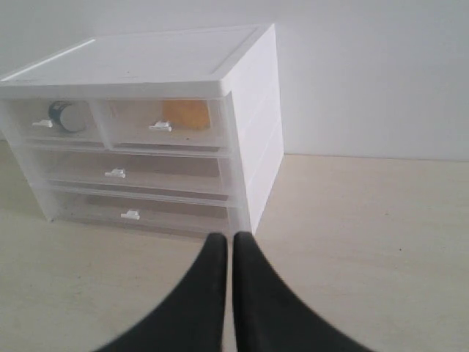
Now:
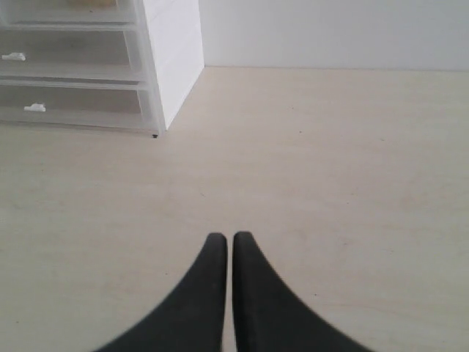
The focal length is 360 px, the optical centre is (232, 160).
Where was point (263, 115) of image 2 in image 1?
[353, 221]
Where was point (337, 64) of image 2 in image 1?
[429, 153]
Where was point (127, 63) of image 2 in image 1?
[218, 182]
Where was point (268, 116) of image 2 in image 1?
[359, 222]
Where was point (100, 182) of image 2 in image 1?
hidden
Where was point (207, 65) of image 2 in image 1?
[286, 153]
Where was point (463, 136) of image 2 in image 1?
out of view
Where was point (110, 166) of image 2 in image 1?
hidden
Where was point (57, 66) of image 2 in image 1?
[154, 181]
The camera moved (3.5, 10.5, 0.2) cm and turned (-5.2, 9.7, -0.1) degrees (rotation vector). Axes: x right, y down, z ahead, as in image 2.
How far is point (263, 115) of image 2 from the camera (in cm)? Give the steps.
In image 1: (353, 221)
Lens distortion: small
Corrected for the turn = (353, 221) rotated by (5.2, -9.7, 0.1) degrees = (287, 186)
Parallax in y = 186 - 115 = 71 px
Pixels from centre = 186 - 160 = 26 px
Depth = (focal length * move down - pixels from centre * move ahead) / parallax = (360 * 10.5 - 26 * 0.2) / 71 = (3780 - 5.2) / 71 = 3774.8 / 71 = 53.2 cm
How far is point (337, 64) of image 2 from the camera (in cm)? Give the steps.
In image 1: (429, 153)
Lens distortion: small
Corrected for the turn = (429, 153) rotated by (5.2, -9.7, 0.1) degrees = (357, 122)
Parallax in y = 122 - 64 = 58 px
Pixels from centre = 122 - 160 = -38 px
Depth = (focal length * move down - pixels from centre * move ahead) / parallax = (360 * 10.5 - (-38) * 0.2) / 58 = (3780 - (-7.6)) / 58 = 3787.6 / 58 = 65.3 cm
